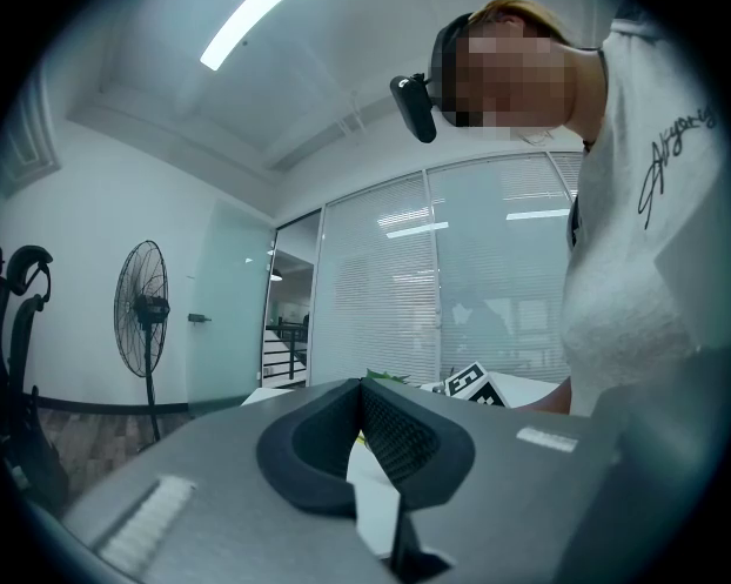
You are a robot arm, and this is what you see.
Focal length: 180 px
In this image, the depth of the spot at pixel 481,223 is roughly 1.059 m.
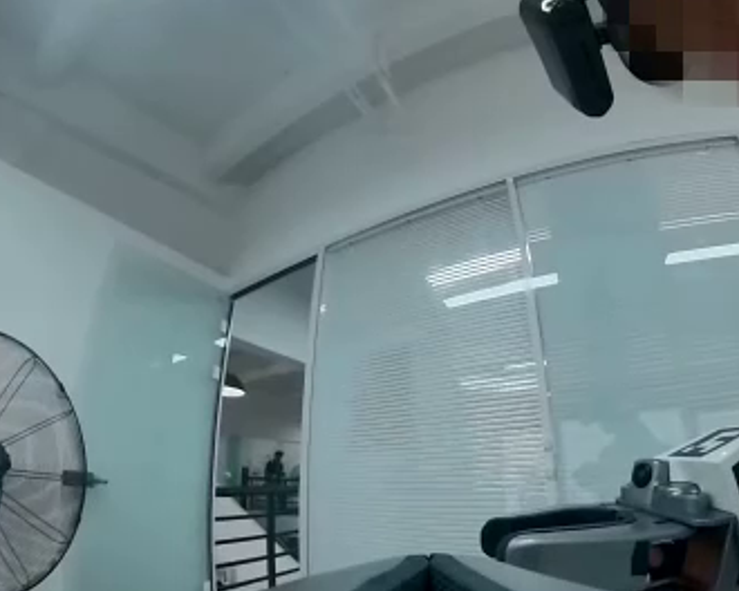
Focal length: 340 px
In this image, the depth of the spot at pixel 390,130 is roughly 2.280 m.
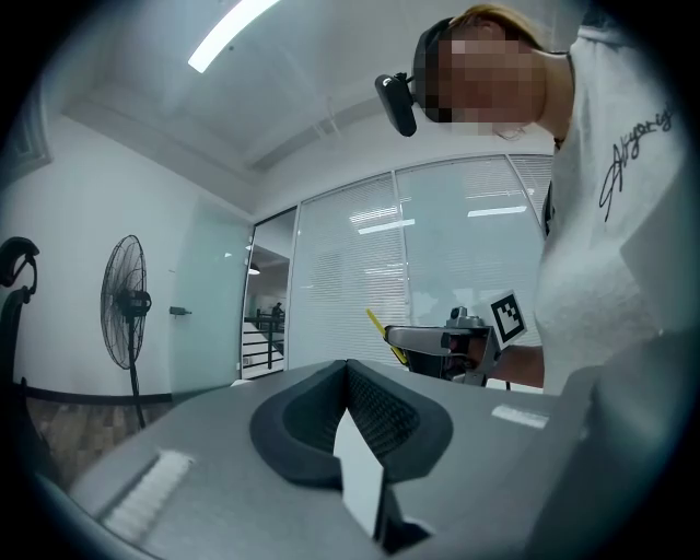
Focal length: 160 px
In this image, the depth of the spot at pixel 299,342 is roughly 1.431 m.
